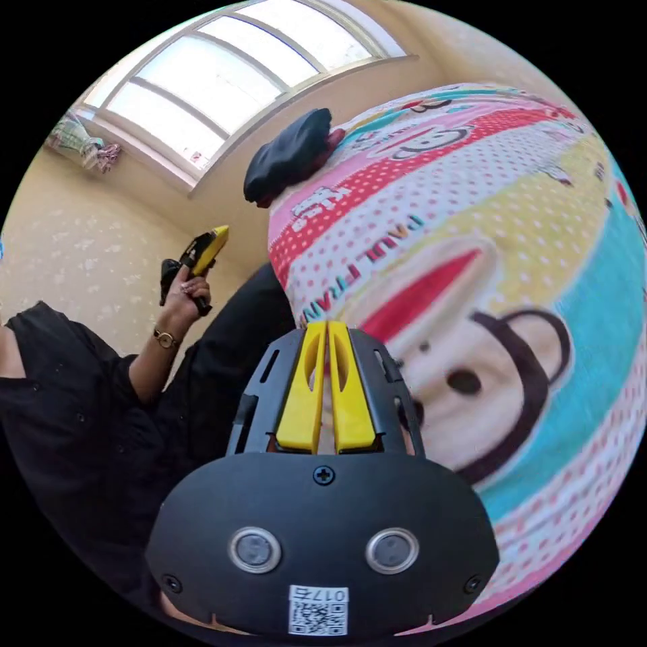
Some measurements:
lens-to-pixel <273, 422> distance:
2.5 in
depth to pixel <228, 221>:
45.8 in
sensor-to-pixel <300, 460> distance:
1.9 in
shallower of pixel <338, 474> and pixel <261, 412>:
pixel <338, 474>
lens-to-pixel <317, 461> distance:
1.9 in
depth at pixel <248, 480>:
1.6 in
straight-line distance pixel <338, 474> to pixel <248, 480>:
1.0 in
pixel <300, 460> → pixel <228, 221> length:
61.5 in
